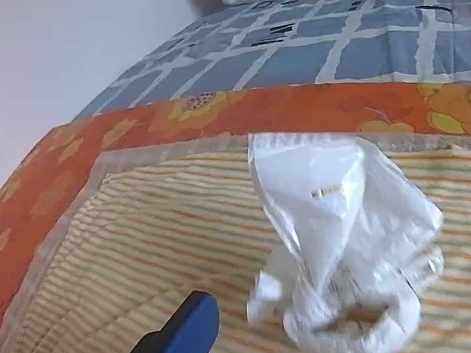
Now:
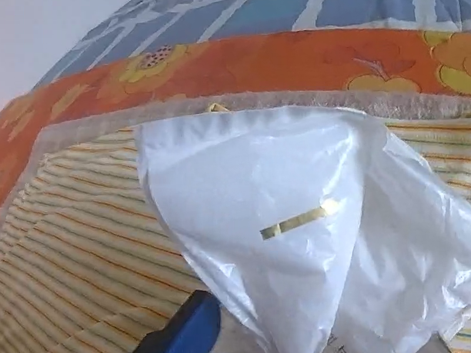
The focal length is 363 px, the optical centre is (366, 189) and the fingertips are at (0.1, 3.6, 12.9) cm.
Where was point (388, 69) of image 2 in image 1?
[391, 115]
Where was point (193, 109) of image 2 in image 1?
[242, 143]
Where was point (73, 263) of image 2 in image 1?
[141, 254]
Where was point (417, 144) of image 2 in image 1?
[406, 168]
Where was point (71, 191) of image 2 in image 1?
[138, 202]
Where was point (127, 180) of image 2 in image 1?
[191, 194]
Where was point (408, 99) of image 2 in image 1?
[401, 137]
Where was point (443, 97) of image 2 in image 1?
[429, 135]
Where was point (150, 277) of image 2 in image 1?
[216, 260]
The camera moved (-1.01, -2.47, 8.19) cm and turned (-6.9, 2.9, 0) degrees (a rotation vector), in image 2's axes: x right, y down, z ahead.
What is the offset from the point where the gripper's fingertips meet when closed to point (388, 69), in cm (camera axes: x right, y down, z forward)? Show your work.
Match in image 1: (391, 115)
Lens distortion: small
With the camera's turn undone = (391, 115) rotated by (6.9, -2.9, 0) degrees = (373, 68)
Disparity in x = 373 - 388 = -15 px
Pixels from centre = 373 - 366 = 7 px
Depth = (focal length * move right - pixels from centre * move ahead) / disparity = (363 * (-1.01) - 7 * 8.19) / (-15) = (-366.63 - 57.33) / (-15) = -423.96 / (-15) = 28.3 cm
Right of the camera ~ 1.8 cm
Down from the camera ~ -9.8 cm
From the fingertips = (right, down, depth) - fingertips = (1.8, -9.8, 28.3) - (0.1, 3.6, 12.9) = (1.7, -13.4, 15.4) cm
Would the fingertips close on that exact spot? no
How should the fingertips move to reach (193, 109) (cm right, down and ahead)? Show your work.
Match in image 1: (242, 143)
Lens distortion: too large to triangulate
Depth by eye ~ 23.6 cm
Right of the camera ~ -12.5 cm
Down from the camera ~ -5.7 cm
From the fingertips = (right, down, depth) - fingertips = (-12.5, -5.7, 23.6) - (0.1, 3.6, 12.9) = (-12.6, -9.3, 10.7) cm
Would the fingertips close on that exact spot? no
